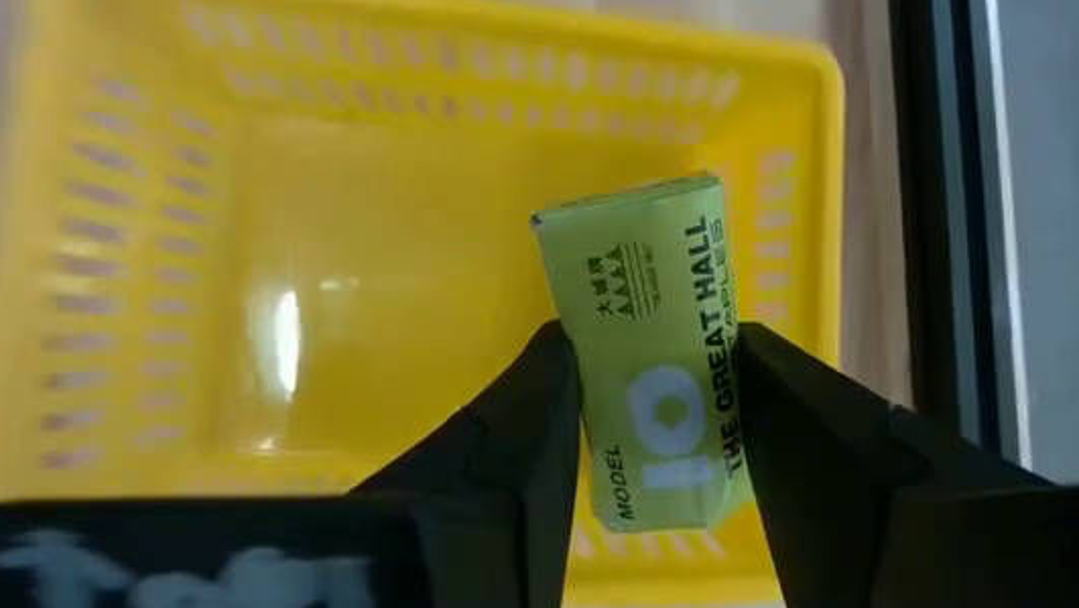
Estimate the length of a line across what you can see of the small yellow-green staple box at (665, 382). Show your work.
Real size ≈ 5.4 cm
Edge pixels: (624, 191), (697, 527)
Size in the image = sqrt((697 - 624)^2 + (527 - 191)^2) = 344 px
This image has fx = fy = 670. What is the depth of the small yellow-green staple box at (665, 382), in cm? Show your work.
Distance from the camera = focal length * real size / size in the image = 670 * 5.4 / 344 = 10.5 cm
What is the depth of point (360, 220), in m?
0.175
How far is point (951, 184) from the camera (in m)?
0.199
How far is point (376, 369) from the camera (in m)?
0.172
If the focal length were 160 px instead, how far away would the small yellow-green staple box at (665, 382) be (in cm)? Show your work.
Distance from the camera = focal length * real size / size in the image = 160 * 5.4 / 344 = 2.5 cm
